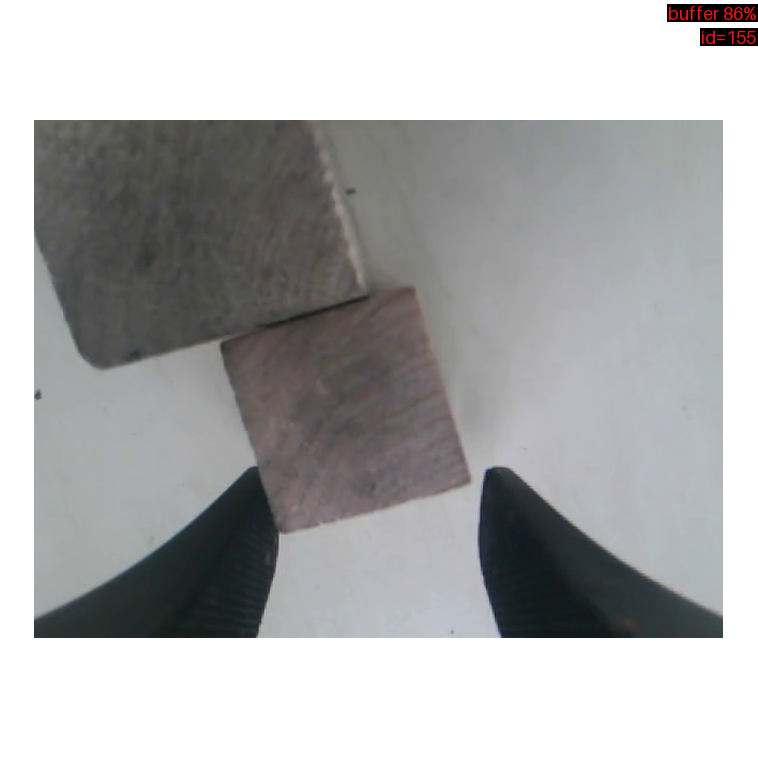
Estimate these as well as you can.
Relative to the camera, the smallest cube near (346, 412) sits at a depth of 9.8cm.
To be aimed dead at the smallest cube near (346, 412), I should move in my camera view up.
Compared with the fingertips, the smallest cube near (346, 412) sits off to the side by 0.7cm to the left.
